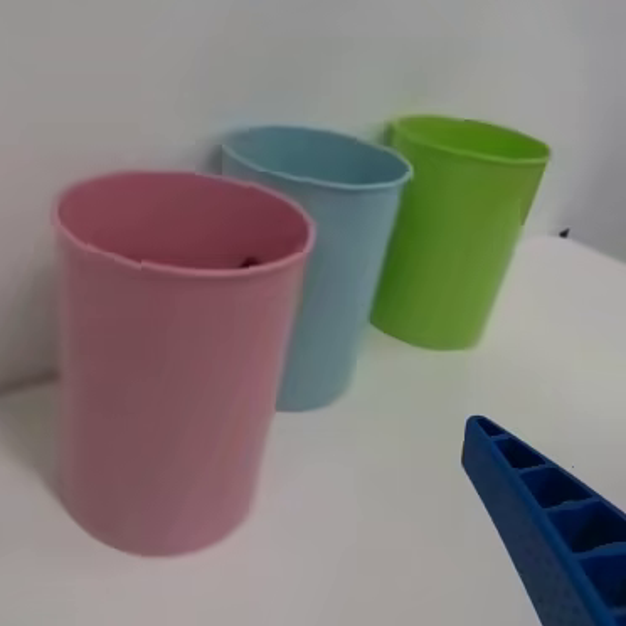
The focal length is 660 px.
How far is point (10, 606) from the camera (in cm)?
40.6
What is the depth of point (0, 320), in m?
0.559
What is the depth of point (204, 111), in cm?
58.8
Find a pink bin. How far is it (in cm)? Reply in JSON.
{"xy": [162, 371], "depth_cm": 38.0}
